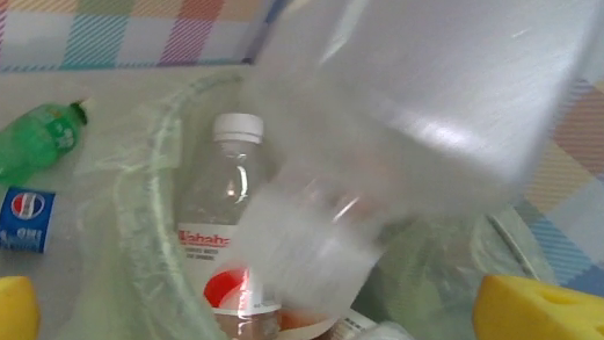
Along where the gripper points, the separation between its tips and the green bottle is 32.1 cm.
